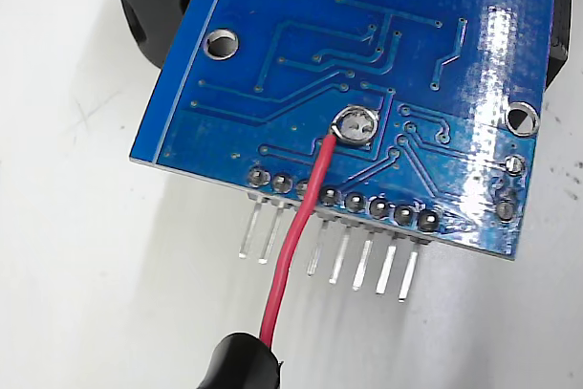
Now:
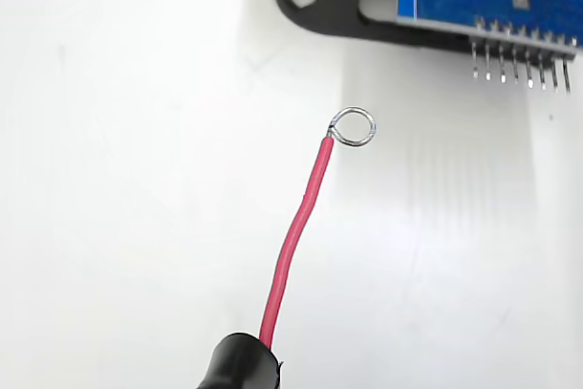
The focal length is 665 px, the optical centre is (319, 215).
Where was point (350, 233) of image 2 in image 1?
[136, 365]
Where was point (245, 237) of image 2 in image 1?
[31, 346]
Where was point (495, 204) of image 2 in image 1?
[327, 355]
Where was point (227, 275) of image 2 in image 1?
[12, 385]
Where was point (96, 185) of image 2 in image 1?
out of view
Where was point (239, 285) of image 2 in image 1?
out of view
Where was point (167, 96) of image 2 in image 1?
out of view
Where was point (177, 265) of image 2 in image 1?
out of view
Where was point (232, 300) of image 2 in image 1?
out of view
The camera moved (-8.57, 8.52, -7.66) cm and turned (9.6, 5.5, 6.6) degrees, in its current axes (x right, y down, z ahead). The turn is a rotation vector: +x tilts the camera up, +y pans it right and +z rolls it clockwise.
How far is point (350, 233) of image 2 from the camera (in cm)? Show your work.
Same point in image 1: (136, 365)
Lens distortion: too large to triangulate
Depth by eye ≈ 26.8 cm
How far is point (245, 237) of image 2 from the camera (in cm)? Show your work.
Same point in image 1: (31, 346)
Lens distortion: too large to triangulate
Depth by eye ≈ 26.6 cm
